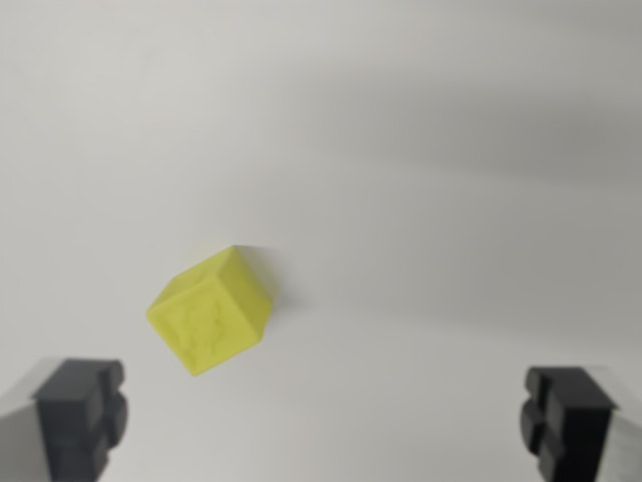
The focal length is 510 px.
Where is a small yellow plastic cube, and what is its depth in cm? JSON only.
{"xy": [211, 313], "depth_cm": 32.1}
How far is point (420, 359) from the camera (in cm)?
39.1
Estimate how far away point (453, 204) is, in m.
0.348
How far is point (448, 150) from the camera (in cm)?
33.5
